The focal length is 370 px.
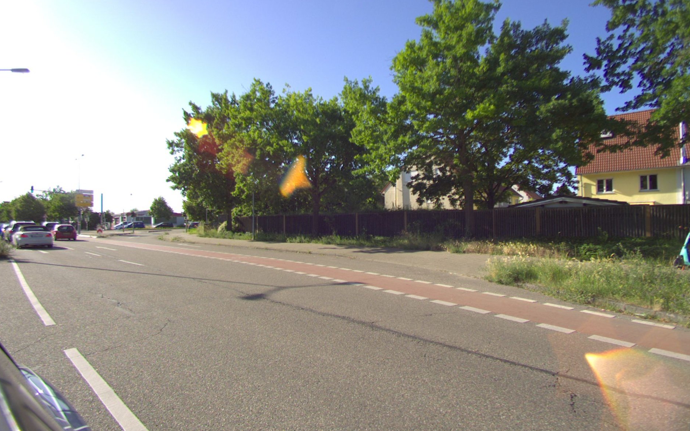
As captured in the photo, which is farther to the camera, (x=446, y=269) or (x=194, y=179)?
(x=194, y=179)

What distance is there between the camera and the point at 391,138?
1603 cm

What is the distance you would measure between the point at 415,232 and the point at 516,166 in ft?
23.2

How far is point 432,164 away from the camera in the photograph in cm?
2526

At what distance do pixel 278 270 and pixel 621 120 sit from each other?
1228 cm

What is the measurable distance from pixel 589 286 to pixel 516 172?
17864 mm

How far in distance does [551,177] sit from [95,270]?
21777 mm

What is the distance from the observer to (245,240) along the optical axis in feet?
96.0

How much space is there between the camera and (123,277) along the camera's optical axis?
1002 centimetres

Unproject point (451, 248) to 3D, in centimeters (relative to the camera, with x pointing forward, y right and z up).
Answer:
(1718, 499, -152)

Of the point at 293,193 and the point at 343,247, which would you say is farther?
the point at 293,193

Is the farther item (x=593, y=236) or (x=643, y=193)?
(x=643, y=193)

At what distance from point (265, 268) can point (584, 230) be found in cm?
1375

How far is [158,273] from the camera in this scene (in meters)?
10.8

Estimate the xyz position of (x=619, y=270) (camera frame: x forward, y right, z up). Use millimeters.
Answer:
(7443, 5550, -1087)

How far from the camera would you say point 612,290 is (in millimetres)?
7479

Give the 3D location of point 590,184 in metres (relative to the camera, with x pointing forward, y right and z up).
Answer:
(30.35, 20.22, 2.53)

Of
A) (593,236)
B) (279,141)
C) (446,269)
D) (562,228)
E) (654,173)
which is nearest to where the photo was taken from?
(446,269)

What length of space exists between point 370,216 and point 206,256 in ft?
37.5

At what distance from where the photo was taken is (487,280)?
10189 mm

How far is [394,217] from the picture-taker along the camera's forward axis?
23.6 meters

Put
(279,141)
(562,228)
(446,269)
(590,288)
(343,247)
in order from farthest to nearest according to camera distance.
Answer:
(279,141), (343,247), (562,228), (446,269), (590,288)

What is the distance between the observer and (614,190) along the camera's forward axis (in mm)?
29393
